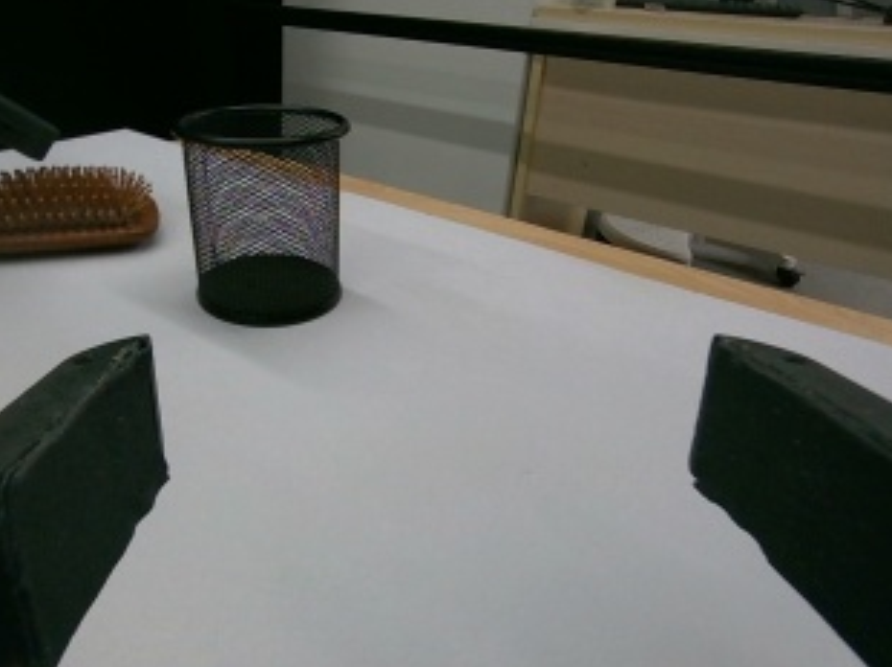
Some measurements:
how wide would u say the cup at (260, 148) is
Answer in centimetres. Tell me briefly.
To grasp the cup at (260, 148), the gripper must open about 7.5 centimetres.
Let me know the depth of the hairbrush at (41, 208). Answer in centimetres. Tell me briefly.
The hairbrush at (41, 208) has a depth from the camera of 40.7 centimetres.
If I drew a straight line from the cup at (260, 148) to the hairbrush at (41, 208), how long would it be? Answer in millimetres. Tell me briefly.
Measured in 3D, the distance from the cup at (260, 148) to the hairbrush at (41, 208) is 204 millimetres.
